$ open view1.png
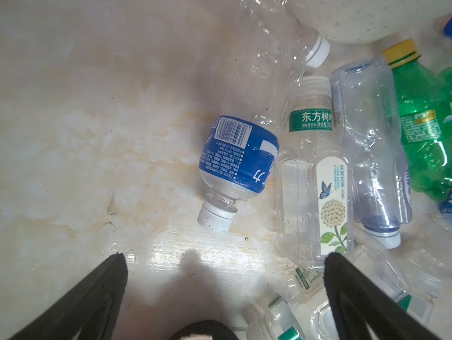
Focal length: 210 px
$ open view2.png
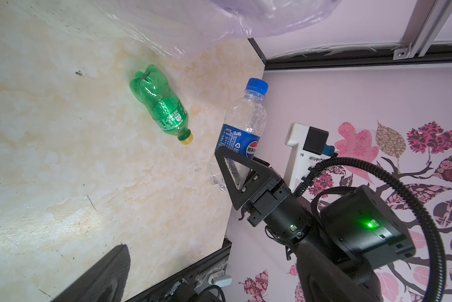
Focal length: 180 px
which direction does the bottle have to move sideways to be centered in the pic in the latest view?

right

